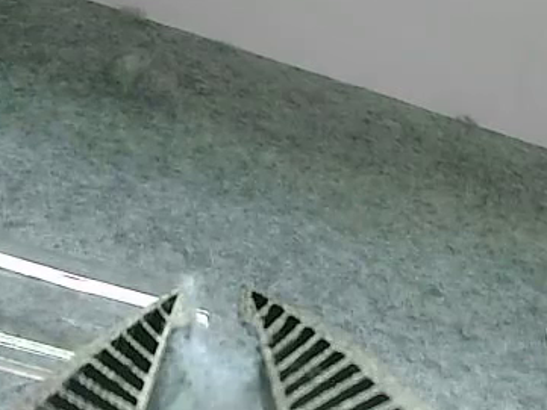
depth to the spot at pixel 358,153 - 0.41 m
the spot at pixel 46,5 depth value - 0.41 m
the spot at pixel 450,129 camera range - 0.48 m
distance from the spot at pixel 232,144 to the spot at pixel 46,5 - 0.15 m
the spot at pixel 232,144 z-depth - 0.37 m
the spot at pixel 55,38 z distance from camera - 0.39 m
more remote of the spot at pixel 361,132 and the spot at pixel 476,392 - the spot at pixel 361,132
